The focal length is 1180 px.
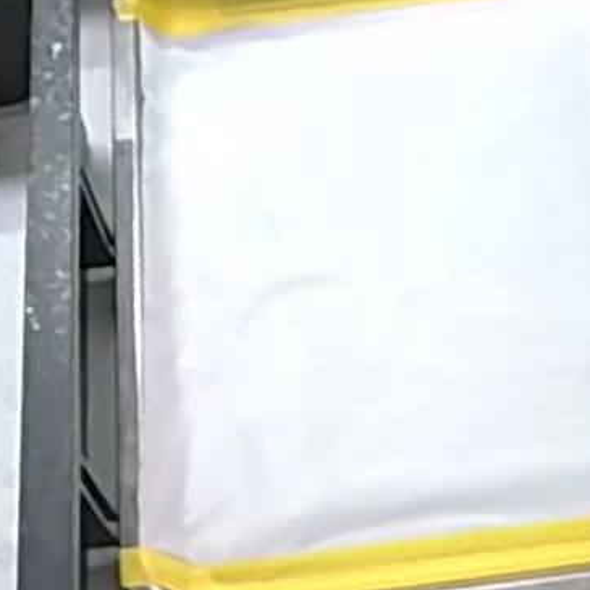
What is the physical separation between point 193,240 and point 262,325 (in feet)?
0.17

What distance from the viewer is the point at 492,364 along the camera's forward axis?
485mm

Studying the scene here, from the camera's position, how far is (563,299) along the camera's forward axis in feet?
1.62

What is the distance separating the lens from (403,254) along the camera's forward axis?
20.44 inches

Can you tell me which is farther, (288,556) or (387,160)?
(387,160)

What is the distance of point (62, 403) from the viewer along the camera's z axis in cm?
39.8

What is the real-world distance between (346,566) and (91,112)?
0.24 meters

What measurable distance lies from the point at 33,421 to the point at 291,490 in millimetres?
120

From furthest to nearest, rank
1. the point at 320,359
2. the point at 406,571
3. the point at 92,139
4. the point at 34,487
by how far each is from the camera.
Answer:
the point at 92,139
the point at 320,359
the point at 406,571
the point at 34,487

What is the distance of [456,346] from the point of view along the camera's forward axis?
1.615 feet

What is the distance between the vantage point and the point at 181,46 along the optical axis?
1.917 feet

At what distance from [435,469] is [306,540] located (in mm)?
59

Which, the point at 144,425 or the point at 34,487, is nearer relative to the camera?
the point at 34,487

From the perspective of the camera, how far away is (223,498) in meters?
0.47

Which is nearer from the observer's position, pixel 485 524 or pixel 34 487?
pixel 34 487

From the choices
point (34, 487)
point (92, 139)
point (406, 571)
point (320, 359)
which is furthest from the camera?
point (92, 139)

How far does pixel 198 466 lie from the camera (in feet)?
1.57

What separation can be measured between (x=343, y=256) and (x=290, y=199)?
0.04m

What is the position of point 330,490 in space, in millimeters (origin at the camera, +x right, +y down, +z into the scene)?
(14, 78, 469)

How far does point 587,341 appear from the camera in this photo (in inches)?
18.92

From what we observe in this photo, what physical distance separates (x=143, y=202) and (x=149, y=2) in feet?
0.39

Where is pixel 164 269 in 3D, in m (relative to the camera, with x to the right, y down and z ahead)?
(-0.056, -0.011, 0.520)

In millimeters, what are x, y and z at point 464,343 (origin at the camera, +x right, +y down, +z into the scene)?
(71, 20, 492)
